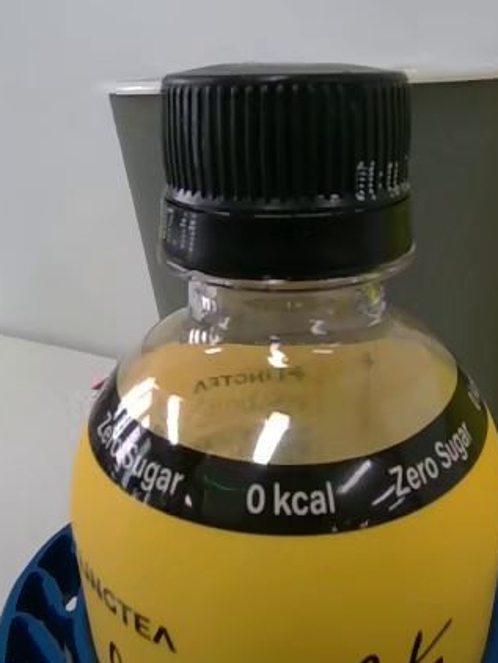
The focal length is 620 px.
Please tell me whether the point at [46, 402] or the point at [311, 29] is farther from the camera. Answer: The point at [46, 402]
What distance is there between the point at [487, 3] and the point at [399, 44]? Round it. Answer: 5 cm
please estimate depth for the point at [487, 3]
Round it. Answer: 30 cm
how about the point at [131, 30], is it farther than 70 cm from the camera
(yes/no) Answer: No
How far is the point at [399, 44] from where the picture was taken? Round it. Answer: 33 cm
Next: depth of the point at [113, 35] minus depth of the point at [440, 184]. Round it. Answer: 22 cm
